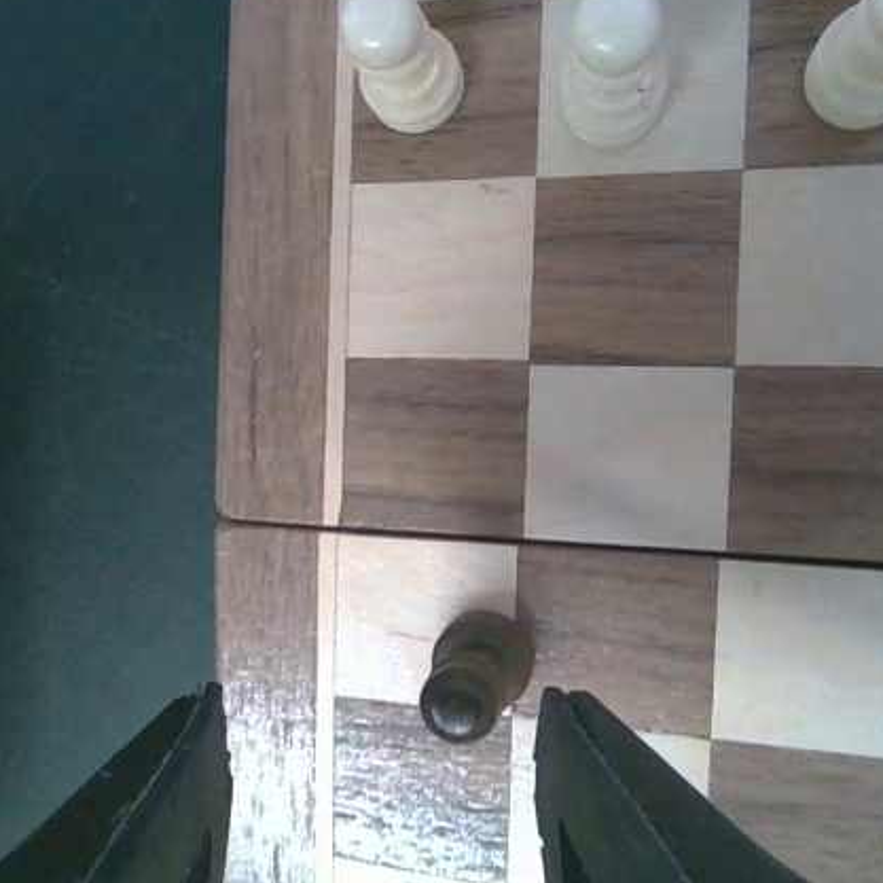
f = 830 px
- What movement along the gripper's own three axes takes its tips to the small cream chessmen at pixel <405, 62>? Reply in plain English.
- The gripper-frame move from the fingertips to the small cream chessmen at pixel <405, 62> is 0.1 in to the right, 2.7 in up and 2.2 in forward.
